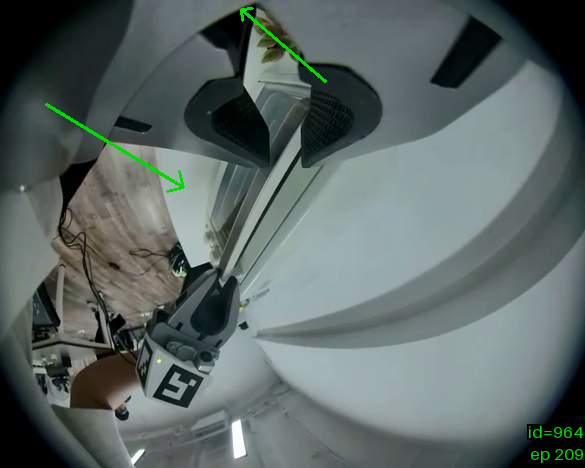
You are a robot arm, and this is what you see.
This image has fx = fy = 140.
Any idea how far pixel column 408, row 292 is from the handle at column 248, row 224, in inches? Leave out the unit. 24.9
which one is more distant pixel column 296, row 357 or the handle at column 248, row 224 pixel column 296, row 357
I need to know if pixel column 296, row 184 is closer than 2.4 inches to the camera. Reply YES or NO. NO
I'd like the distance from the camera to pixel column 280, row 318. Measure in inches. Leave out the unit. 62.0
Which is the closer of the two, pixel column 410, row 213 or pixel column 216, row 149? pixel column 216, row 149
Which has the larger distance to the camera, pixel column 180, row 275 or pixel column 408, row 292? pixel column 180, row 275
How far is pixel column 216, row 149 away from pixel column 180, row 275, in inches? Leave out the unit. 76.6
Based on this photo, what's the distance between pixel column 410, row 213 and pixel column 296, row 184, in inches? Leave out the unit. 18.1
